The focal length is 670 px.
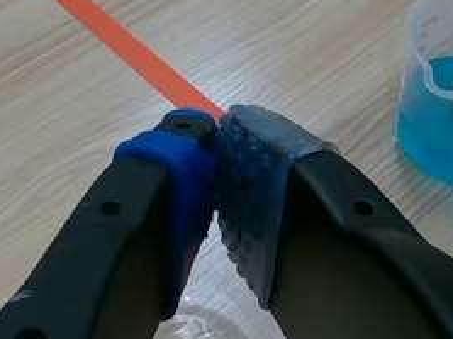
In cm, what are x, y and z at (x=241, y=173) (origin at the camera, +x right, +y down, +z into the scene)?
(0.2, 0.0, 8.2)

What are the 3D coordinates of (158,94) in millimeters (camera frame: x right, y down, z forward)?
(-45, -50, 437)

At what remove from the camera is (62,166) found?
1.318 ft

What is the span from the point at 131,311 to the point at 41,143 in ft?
1.186

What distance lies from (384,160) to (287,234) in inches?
13.39

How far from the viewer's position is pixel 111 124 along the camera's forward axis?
16.61 inches

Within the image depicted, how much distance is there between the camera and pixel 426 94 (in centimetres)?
34.8

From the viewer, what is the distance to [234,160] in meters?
0.083

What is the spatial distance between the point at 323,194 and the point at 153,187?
19 mm

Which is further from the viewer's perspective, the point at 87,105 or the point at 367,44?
the point at 367,44

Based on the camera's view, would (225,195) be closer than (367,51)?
Yes

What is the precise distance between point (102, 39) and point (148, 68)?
0.152 ft

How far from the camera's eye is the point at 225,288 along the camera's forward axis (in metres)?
0.356

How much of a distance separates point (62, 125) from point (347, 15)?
21.7 centimetres

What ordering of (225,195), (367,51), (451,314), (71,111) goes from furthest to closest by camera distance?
1. (367,51)
2. (71,111)
3. (225,195)
4. (451,314)

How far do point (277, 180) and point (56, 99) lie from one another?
1.256 ft

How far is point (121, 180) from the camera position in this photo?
7.7 cm

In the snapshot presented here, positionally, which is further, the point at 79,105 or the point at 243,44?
the point at 243,44

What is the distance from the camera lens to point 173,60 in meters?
0.455

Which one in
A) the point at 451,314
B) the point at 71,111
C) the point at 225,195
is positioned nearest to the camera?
the point at 451,314

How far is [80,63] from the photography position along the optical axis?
45.4 cm

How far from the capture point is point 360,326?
0.217 ft

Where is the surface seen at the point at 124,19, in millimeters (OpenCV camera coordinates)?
(-75, -111, 481)
